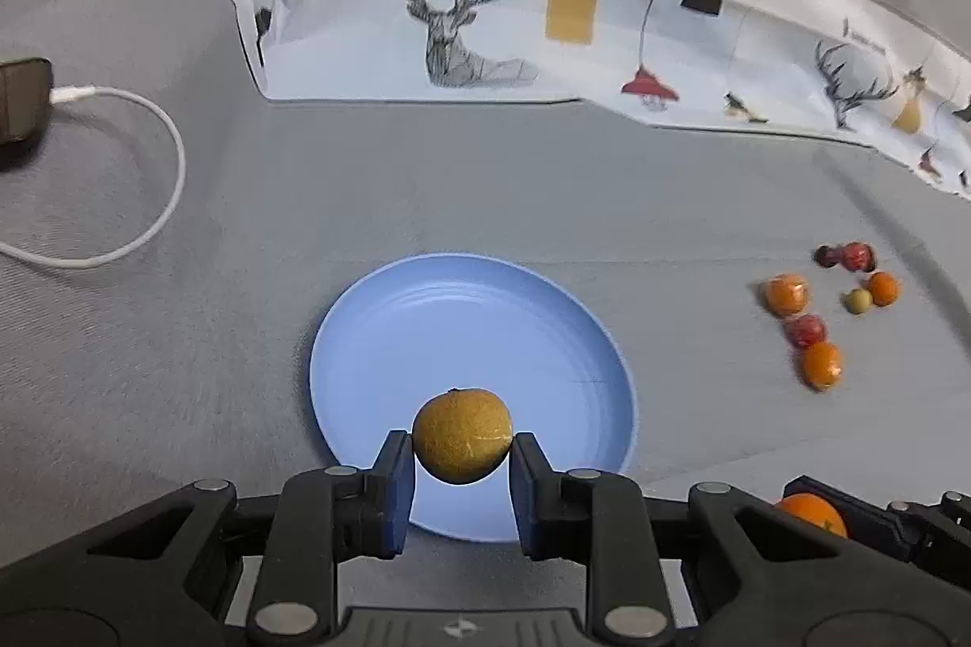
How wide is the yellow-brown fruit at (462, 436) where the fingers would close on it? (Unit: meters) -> 0.024 m
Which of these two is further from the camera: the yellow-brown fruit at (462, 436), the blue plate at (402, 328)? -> The blue plate
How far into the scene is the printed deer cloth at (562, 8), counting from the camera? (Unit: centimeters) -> 62.4 cm
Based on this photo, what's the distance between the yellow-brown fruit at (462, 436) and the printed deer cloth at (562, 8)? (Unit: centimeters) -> 62.2 cm
